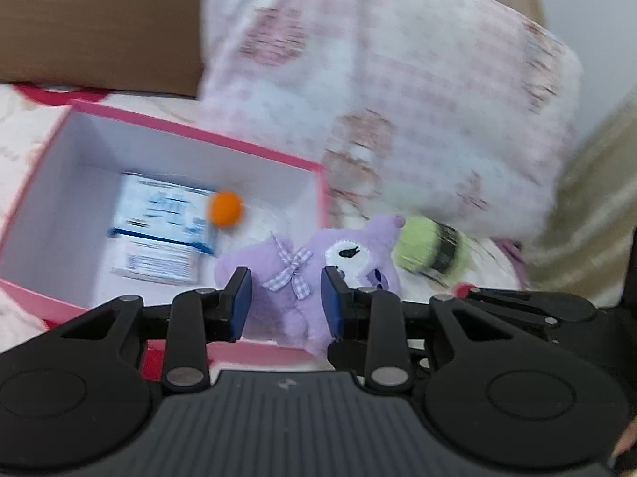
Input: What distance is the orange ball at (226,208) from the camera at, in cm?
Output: 38 cm
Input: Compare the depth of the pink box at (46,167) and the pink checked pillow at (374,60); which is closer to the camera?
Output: the pink box
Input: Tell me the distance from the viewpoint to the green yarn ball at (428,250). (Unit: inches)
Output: 17 in
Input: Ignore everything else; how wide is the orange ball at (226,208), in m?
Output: 0.04 m
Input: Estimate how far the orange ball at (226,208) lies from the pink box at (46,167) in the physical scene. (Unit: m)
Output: 0.20 m
